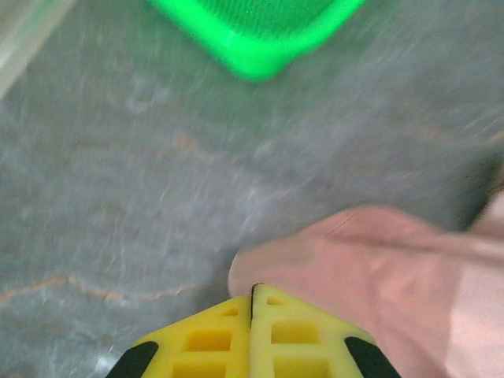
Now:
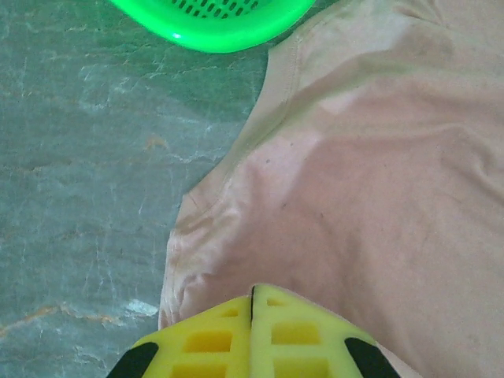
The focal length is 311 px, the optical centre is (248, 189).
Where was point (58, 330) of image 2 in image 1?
[61, 301]
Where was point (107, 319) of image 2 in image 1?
[111, 296]
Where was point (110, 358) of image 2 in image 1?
[106, 338]
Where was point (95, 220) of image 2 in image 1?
[120, 200]
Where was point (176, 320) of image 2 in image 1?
[178, 306]
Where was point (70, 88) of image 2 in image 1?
[121, 89]
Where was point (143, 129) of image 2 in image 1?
[177, 129]
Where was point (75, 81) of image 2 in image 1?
[127, 85]
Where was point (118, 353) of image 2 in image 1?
[114, 334]
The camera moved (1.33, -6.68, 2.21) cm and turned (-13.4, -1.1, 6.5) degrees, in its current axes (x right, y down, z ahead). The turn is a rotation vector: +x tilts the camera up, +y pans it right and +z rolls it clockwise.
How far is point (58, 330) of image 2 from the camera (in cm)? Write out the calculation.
In image 1: (61, 301)
Lens distortion: small
With the camera's turn undone = (61, 301) rotated by (13.4, 1.1, -6.5) degrees = (89, 242)
Shift in y = 242 − 330 = -88 px
Pixels from centre = 242 − 189 = 53 px
Depth = (focal length × move down − pixels from centre × move ahead) ÷ shift = (311 × (-6.68) − 53 × 2.21) ÷ (-88) = (-2077.48 − 117.13) ÷ (-88) = -2194.61 ÷ (-88) = 24.9 cm
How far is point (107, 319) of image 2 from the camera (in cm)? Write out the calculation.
In image 1: (111, 296)
Lens distortion: small
With the camera's turn undone = (111, 296) rotated by (13.4, 1.1, -6.5) degrees = (133, 232)
Shift in y = 232 − 319 = -87 px
Pixels from centre = 232 − 189 = 43 px
Depth = (focal length × move down − pixels from centre × move ahead) ÷ shift = (311 × (-6.68) − 43 × 2.21) ÷ (-87) = (-2077.48 − 95.03) ÷ (-87) = -2172.51 ÷ (-87) = 25.0 cm
